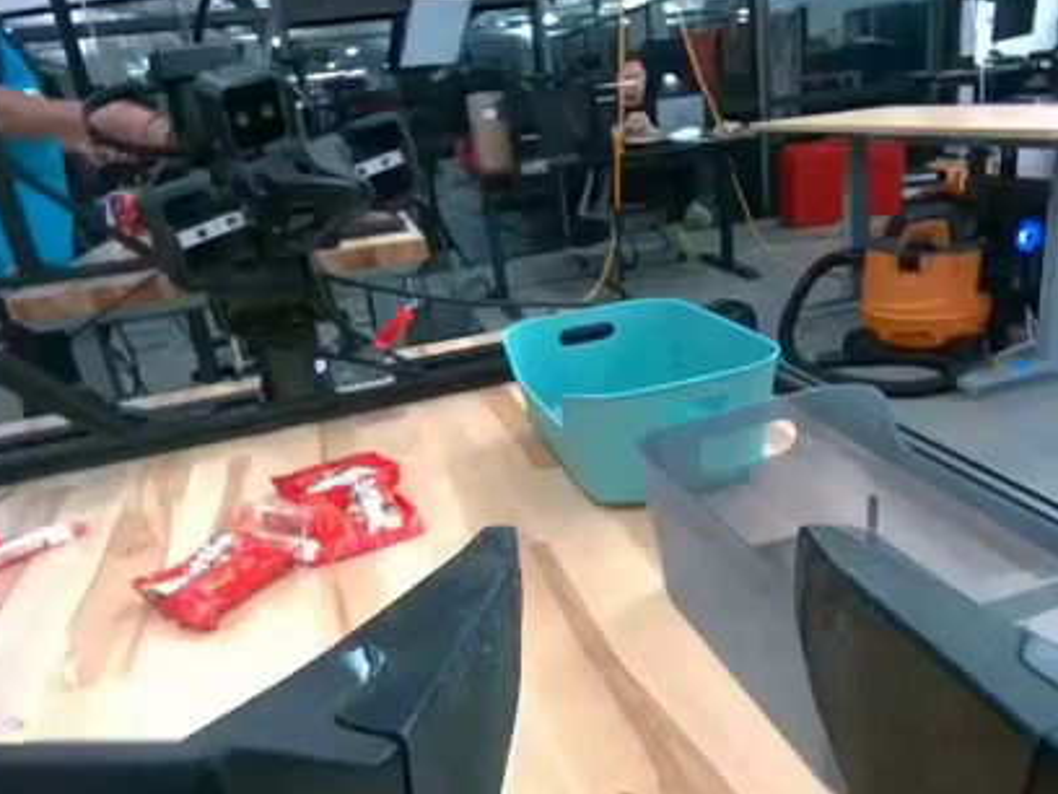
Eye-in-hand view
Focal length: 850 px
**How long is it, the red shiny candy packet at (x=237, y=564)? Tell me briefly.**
7.0 cm or so.

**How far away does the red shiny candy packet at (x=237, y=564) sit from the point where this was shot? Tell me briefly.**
The red shiny candy packet at (x=237, y=564) sits about 47.2 cm away.

